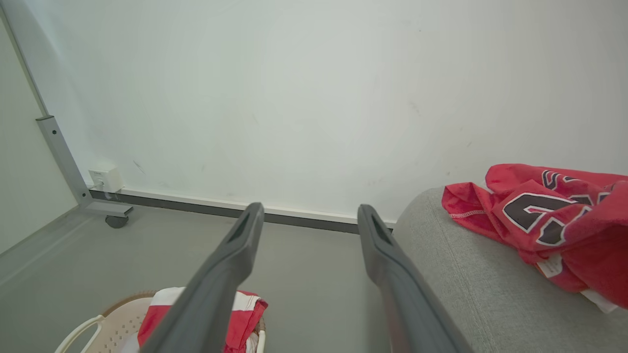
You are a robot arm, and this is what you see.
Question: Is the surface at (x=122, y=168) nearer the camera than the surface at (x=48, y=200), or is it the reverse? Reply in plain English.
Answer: The nearer one is the surface at (x=48, y=200).

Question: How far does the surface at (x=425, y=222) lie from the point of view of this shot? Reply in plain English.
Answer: Its depth is about 387 mm.

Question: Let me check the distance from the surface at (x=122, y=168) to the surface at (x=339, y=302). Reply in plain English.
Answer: They're about 899 mm apart.

